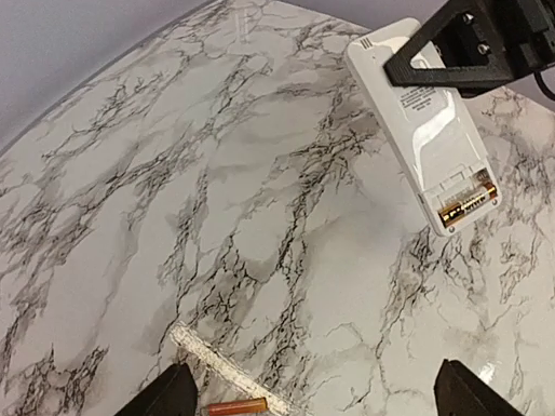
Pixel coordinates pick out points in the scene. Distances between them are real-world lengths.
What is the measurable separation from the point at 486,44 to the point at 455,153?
0.233 feet

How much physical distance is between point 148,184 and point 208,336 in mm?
169

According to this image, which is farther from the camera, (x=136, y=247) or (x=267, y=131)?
(x=267, y=131)

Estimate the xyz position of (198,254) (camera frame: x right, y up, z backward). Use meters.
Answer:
(-0.070, -0.041, -0.314)

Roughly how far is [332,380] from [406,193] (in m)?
0.191

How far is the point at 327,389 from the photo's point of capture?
24.7 centimetres

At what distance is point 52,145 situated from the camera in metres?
0.401

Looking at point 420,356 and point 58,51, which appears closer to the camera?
point 420,356

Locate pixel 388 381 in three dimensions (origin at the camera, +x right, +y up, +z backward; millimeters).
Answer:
(81, -133, -246)

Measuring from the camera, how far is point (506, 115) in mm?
406

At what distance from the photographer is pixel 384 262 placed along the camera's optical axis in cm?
30.3

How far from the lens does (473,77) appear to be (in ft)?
0.601

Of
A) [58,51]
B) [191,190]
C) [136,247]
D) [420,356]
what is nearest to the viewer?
[420,356]

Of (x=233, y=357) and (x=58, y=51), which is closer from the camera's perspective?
(x=233, y=357)

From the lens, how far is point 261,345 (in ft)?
0.881

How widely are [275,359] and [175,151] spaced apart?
0.779ft

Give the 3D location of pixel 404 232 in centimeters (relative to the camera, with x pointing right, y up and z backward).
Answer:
(11.5, -2.3, -31.7)

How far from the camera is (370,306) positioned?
281 millimetres

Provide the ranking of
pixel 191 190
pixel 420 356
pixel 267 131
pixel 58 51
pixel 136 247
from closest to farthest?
pixel 420 356, pixel 136 247, pixel 191 190, pixel 267 131, pixel 58 51

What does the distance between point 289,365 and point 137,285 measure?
0.477 ft

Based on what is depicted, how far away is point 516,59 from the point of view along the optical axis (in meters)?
0.171

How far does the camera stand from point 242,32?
517 mm

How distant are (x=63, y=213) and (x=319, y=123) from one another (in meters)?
0.297
